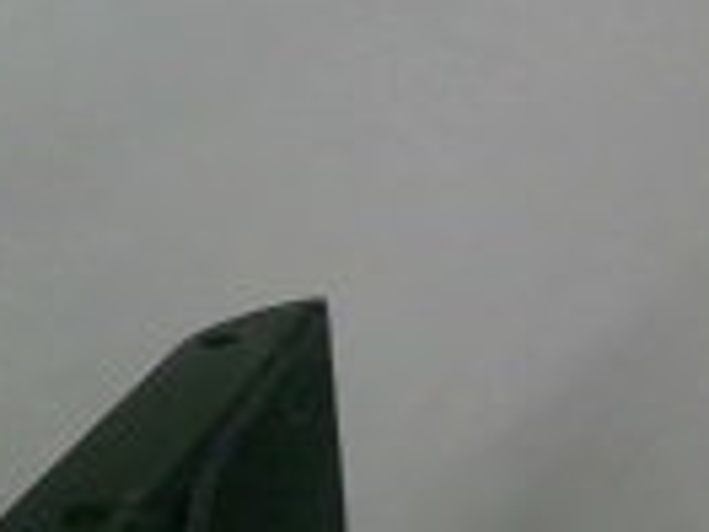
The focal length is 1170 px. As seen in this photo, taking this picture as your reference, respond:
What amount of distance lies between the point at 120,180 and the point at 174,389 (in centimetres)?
9.5

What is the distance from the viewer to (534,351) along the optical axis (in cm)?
16.3

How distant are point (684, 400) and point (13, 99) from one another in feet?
0.343

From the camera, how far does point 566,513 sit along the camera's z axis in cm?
15.1

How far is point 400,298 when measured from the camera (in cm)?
16.7

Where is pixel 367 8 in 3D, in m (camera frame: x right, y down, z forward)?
(0.003, -0.041, 0.195)

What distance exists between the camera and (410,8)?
19.6 cm

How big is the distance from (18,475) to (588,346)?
0.075 metres

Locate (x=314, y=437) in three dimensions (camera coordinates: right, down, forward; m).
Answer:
(-0.003, 0.014, 0.095)

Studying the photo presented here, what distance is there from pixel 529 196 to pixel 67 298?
0.066 meters

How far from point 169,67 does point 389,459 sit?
0.071 metres

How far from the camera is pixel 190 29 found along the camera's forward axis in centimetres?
19.1

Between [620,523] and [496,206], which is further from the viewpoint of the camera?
[496,206]

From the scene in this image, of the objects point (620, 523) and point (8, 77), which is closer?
point (620, 523)

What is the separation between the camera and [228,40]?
0.625 ft

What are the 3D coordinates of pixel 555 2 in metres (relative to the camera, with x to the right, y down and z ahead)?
(0.034, -0.044, 0.198)

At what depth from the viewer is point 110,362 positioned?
161 mm

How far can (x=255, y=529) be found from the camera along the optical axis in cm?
8.2

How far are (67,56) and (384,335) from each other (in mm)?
64

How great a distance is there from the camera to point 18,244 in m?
0.170
